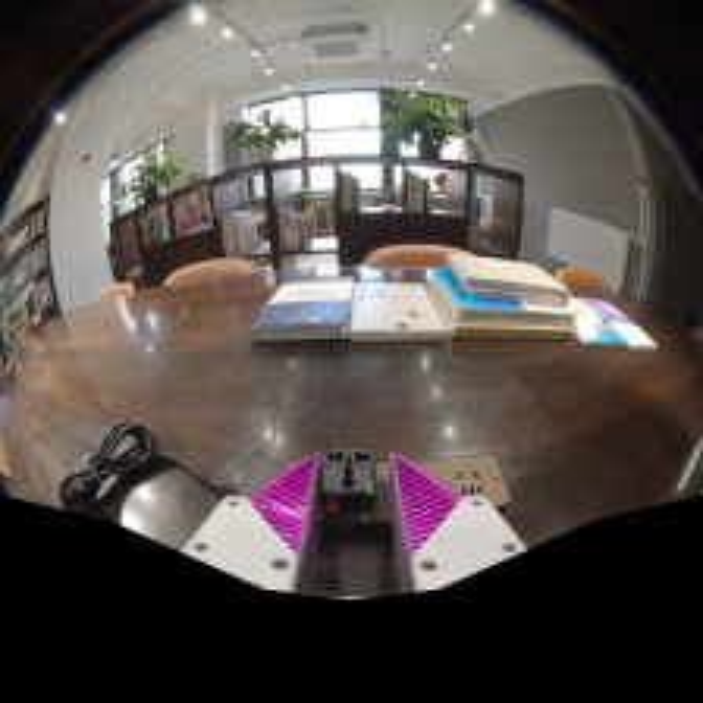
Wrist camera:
From the camera's viewpoint, the farther of point x=365, y=274 and point x=133, y=365 is point x=365, y=274.
From the camera's viewpoint, the farther of point x=403, y=349 and point x=155, y=211 is point x=155, y=211.
From the camera's viewpoint, the farther of point x=560, y=462 and point x=500, y=196 is point x=500, y=196.
The actual distance between point x=500, y=196 and point x=403, y=349 is close to one hundred ninety-five centimetres.
In camera coordinates, point x=475, y=249 has a depth of one hundred fifty-eight centimetres.
The distance separating point x=475, y=249 and point x=365, y=274 is roughly one hundred twenty-five centimetres.
Point x=155, y=211 and point x=133, y=365 sit about one hundred ninety-six centimetres from each other.
